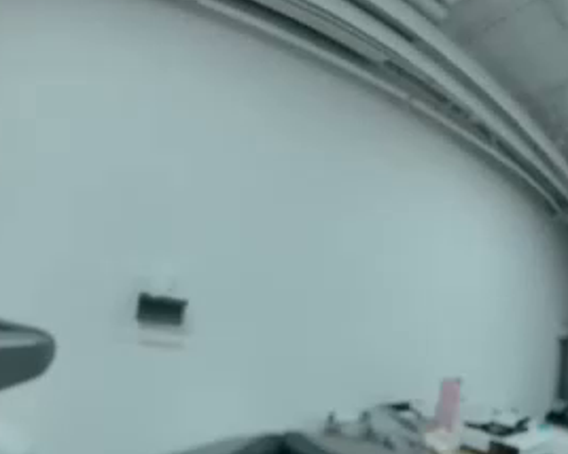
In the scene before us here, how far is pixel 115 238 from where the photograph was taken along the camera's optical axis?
111.1 cm

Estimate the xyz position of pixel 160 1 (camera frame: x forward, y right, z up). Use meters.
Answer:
(1.411, -0.604, 1.145)

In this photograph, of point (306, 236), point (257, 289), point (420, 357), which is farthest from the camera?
point (420, 357)

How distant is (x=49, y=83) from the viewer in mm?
1107

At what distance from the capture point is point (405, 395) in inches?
61.95

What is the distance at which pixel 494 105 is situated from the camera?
189.0 centimetres

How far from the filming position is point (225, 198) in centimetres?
134.5

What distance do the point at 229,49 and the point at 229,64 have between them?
3.84 inches

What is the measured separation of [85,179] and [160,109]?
42.9 cm

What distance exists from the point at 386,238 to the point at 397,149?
0.592 metres

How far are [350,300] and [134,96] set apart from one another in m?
1.351

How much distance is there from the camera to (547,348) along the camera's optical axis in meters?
2.573

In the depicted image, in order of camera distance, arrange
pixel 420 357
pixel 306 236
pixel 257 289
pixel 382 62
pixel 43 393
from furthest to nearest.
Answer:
pixel 382 62 → pixel 420 357 → pixel 306 236 → pixel 257 289 → pixel 43 393

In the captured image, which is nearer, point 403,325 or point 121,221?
point 121,221

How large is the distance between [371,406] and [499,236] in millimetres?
1792

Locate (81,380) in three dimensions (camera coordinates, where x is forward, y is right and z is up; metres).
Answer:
(0.935, -0.729, -0.526)

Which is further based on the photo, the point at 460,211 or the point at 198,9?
the point at 460,211

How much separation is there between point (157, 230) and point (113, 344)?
1.516ft

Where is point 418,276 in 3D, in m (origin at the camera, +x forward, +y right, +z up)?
(1.782, 0.796, -0.279)

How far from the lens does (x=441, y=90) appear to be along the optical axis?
197.0 centimetres

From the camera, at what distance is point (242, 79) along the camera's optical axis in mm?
1517

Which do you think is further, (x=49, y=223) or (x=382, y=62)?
(x=382, y=62)

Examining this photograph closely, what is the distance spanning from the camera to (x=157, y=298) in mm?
1043
